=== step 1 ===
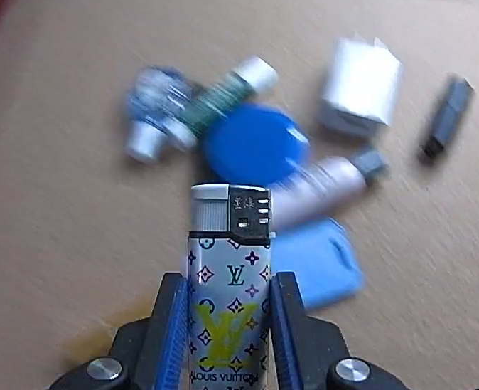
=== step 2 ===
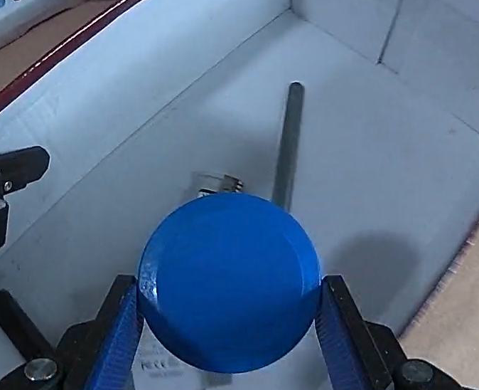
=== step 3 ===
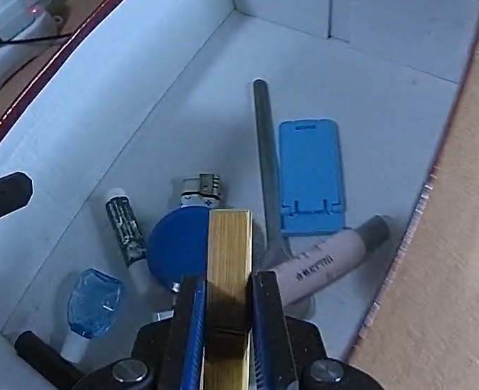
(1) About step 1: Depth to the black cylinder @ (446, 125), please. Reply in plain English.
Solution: The black cylinder @ (446, 125) sits 8.5 inches from the camera.
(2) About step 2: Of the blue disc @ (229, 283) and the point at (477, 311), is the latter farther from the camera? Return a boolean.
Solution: true
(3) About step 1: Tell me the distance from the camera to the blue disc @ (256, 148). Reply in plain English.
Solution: The picture puts the blue disc @ (256, 148) at a depth of 8.5 inches.
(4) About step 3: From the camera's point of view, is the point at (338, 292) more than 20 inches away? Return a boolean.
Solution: false
